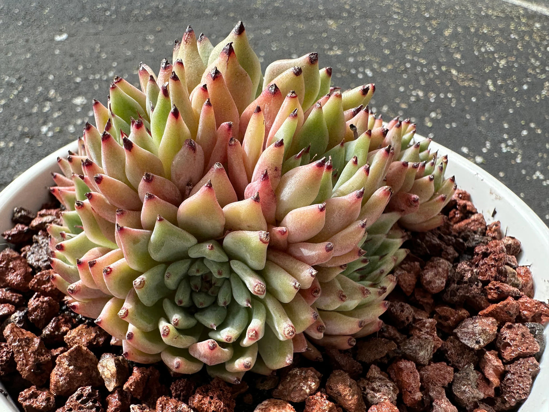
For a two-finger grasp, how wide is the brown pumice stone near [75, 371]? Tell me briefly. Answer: Looks like 0.4 in.
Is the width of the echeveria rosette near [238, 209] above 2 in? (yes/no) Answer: Yes
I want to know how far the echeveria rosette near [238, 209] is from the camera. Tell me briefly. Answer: Its depth is about 6.7 in.
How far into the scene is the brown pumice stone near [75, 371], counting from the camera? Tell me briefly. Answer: That's 7.4 in.
